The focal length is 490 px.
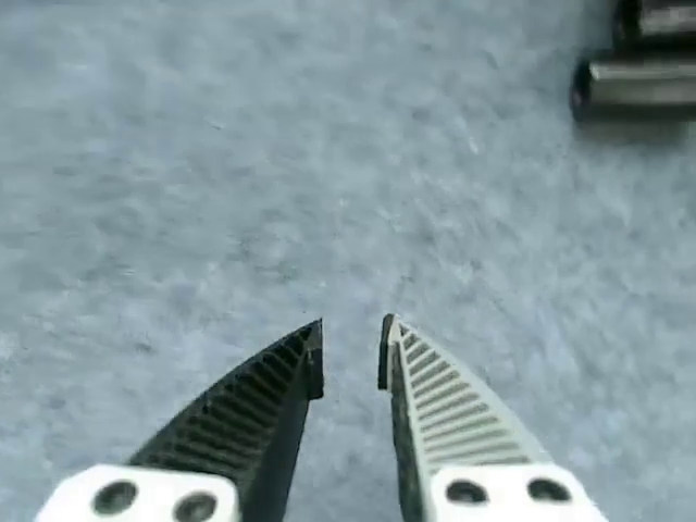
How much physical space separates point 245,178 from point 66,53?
58mm

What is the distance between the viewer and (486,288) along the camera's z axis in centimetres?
13.7

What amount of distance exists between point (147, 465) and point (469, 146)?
10.4cm

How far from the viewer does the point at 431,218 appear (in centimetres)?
13.5

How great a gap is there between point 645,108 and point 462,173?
0.045 metres

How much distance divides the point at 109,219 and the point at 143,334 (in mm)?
35

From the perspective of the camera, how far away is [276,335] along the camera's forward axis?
0.145m

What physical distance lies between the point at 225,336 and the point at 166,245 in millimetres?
32

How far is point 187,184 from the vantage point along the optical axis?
13.8 cm

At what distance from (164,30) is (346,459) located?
0.132 metres

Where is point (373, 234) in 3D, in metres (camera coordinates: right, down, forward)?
(0.009, -0.006, 0.137)

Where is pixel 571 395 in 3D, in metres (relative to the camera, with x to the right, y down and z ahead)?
(0.065, 0.040, 0.141)

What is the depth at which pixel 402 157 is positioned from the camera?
0.133 metres

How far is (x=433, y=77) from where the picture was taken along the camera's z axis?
0.423 ft

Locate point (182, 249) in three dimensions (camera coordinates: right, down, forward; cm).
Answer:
(-4.6, -0.1, 14.3)

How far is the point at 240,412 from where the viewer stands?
3.68 inches

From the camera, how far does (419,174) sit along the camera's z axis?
0.133 metres

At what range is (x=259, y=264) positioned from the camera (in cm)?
14.2
